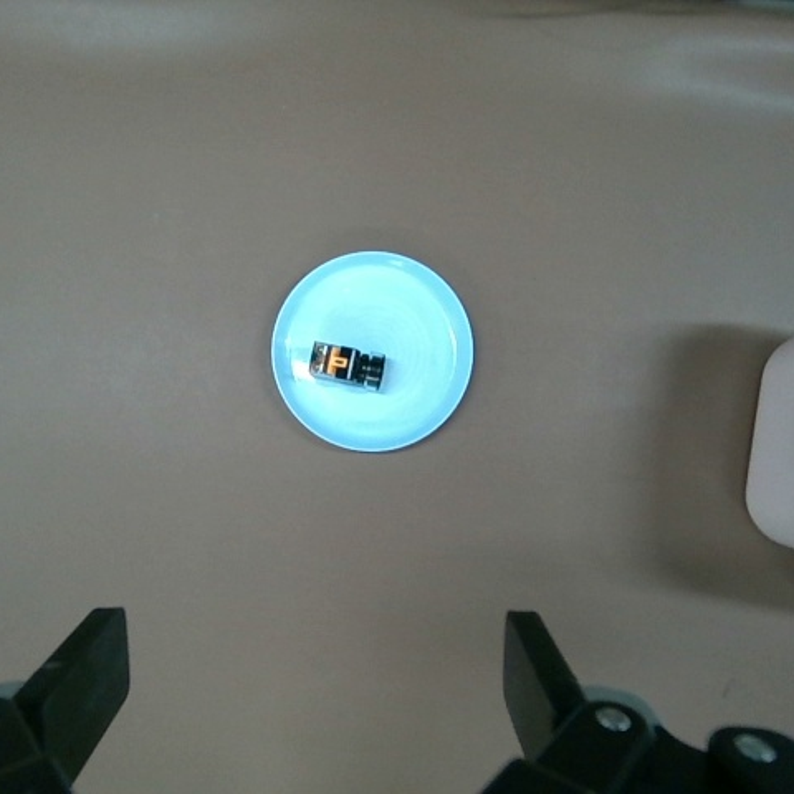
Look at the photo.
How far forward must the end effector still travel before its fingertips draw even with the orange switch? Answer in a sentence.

The remaining forward travel before the fingers are even with the orange switch is 41.2 centimetres.

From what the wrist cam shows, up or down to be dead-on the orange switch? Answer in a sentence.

To aim directly at the orange switch, the end effector must shift, in its own camera frame, up.

